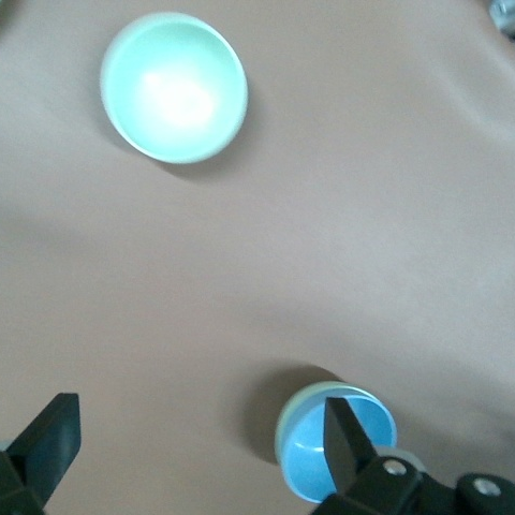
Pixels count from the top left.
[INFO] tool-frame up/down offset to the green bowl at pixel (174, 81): 229 mm up.
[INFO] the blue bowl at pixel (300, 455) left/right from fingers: 90 mm to the right.
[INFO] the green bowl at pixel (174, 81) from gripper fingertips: 376 mm.
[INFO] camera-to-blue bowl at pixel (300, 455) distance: 459 mm.
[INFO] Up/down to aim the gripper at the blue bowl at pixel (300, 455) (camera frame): Down.
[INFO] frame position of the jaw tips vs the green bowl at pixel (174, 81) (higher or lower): Lower.
